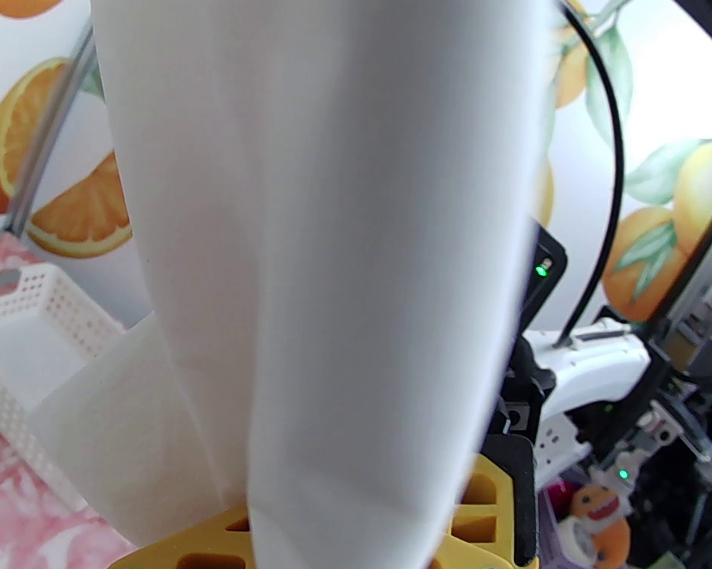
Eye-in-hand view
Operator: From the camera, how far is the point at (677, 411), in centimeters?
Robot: The camera is 64.4 centimetres from the point at (677, 411).
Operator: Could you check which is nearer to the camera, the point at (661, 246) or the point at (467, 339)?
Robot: The point at (467, 339) is closest.
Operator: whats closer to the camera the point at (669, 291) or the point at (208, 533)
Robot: The point at (208, 533) is closer.
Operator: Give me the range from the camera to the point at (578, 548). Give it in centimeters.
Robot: Close to 74.7 centimetres.
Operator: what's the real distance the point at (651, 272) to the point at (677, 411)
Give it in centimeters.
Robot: Approximately 22.6 centimetres.
